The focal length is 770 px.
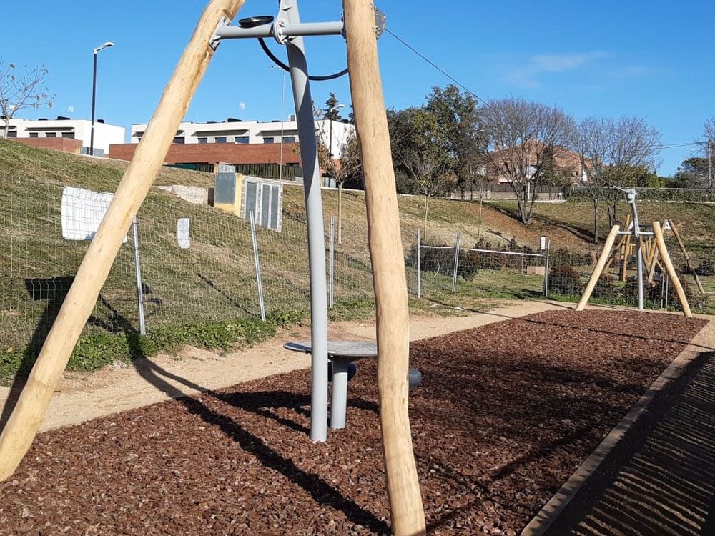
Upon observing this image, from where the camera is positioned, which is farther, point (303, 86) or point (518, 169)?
point (518, 169)

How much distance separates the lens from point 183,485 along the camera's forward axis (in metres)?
4.62

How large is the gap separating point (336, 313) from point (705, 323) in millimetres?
7409

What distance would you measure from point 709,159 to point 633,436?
1766 inches

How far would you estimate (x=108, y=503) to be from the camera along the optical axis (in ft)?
14.1

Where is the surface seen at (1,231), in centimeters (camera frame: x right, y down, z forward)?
(-650, -66, 1406)

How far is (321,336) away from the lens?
549 centimetres

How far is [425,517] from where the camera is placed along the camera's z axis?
13.8 feet

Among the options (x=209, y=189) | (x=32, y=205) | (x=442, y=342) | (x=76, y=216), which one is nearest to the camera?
(x=76, y=216)

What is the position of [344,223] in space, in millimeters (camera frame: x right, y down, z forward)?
(-556, -1984, 34402)

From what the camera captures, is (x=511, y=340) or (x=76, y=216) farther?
(x=511, y=340)

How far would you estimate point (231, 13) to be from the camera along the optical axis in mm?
4979

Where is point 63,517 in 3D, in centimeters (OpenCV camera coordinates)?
(-155, 132, 408)

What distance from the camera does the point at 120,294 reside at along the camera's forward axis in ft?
41.1

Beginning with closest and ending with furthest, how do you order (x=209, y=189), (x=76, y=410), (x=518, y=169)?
(x=76, y=410)
(x=209, y=189)
(x=518, y=169)

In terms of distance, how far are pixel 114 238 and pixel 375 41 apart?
203 cm

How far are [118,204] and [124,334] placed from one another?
5.49 metres

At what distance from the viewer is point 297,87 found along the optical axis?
5.07 m

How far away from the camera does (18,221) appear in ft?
49.4

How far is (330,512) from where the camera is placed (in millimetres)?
4229

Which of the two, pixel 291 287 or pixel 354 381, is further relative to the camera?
pixel 291 287

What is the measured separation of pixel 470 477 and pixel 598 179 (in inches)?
1665

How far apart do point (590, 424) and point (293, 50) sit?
12.9ft
